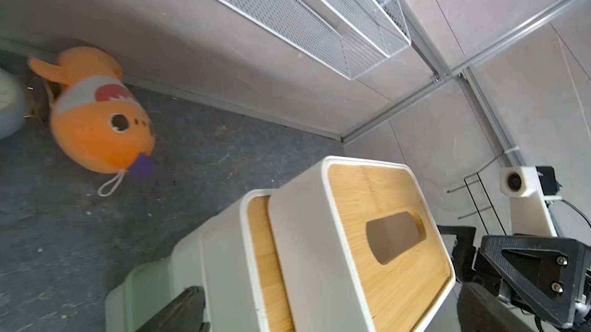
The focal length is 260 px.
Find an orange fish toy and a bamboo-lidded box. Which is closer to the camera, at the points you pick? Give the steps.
Orange fish toy: pixel (102, 130), depth ≈ 32.6 cm
Bamboo-lidded box: pixel (366, 266), depth ≈ 16.7 cm
Compare the depths: 16.7 < 32.6
Closer to the camera: bamboo-lidded box
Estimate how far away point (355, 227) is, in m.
0.17
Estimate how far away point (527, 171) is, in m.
0.28
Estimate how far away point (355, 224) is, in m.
0.17
